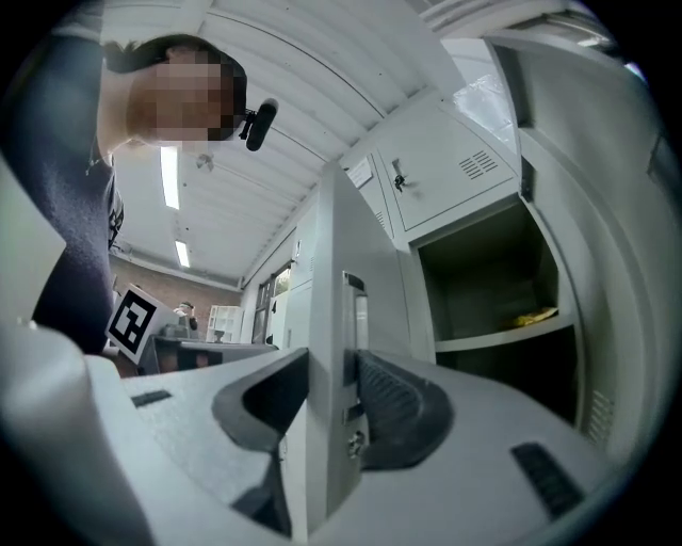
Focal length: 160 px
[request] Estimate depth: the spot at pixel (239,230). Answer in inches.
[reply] 99.0 inches
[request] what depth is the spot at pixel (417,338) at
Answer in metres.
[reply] 0.259 metres
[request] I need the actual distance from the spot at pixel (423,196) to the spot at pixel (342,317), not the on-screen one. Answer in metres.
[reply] 0.355 metres
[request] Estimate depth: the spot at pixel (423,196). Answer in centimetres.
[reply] 32.2 centimetres
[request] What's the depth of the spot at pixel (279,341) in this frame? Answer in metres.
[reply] 2.392 metres
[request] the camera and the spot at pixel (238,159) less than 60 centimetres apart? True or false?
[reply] false
